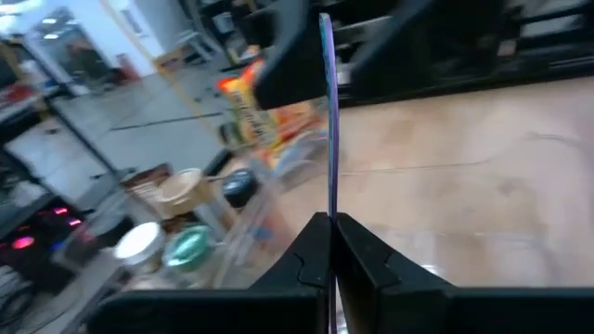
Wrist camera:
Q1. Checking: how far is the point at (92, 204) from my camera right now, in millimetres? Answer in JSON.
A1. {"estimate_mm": 2496}

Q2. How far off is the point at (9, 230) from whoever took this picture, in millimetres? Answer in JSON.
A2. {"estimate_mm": 1718}

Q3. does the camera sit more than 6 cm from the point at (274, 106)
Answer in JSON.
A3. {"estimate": true}

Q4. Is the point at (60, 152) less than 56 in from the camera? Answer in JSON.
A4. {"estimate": false}

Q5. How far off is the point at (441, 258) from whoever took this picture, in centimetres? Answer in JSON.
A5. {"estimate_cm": 29.1}

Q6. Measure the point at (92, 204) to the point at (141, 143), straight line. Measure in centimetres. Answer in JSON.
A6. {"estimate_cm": 138.6}

